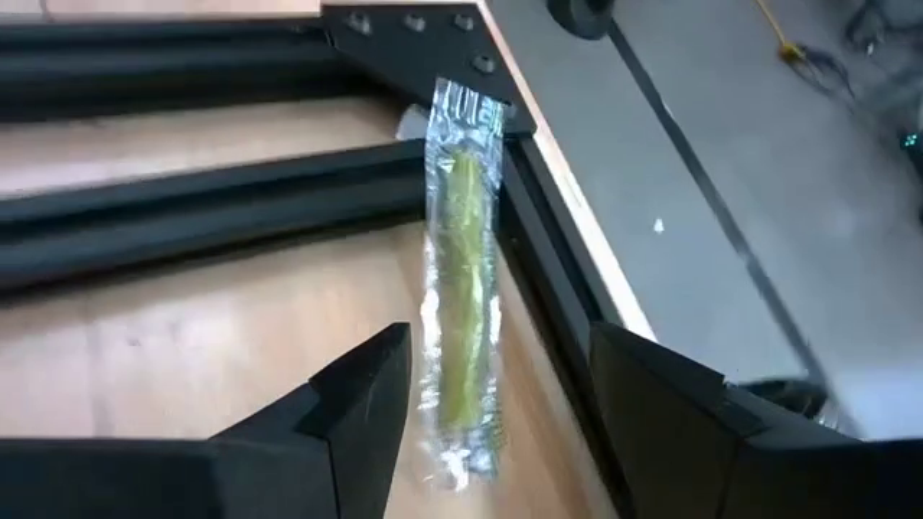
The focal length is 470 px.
Query: how far do the fingers have to go forward to get to the pale green candy stick
A) 5.4 centimeters
B) 3.1 centimeters
Result: B
Query: what sideways move puts the gripper in line with the pale green candy stick in cm?
Result: left: 1.1 centimeters
Query: Using the camera on my hand, how far up or down is the pale green candy stick from where I point in cm?
Result: up: 0.6 centimeters
